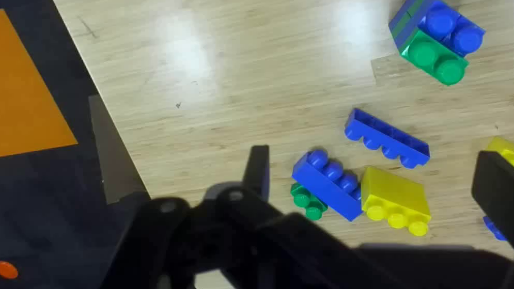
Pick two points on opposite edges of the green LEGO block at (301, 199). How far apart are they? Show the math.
Physical span ≈ 6.3 cm
Edge pixels: (290, 190), (321, 214)
Apparent span = √((321 − 290)² + (214 − 190)²) = 39 px
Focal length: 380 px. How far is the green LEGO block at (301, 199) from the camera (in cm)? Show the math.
Distance from the camera = focal length × physical span / apparent span = 380 × 6.3 / 39 = 61.4 cm
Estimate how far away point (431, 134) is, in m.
0.572
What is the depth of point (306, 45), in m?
0.534
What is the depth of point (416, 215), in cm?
54.0
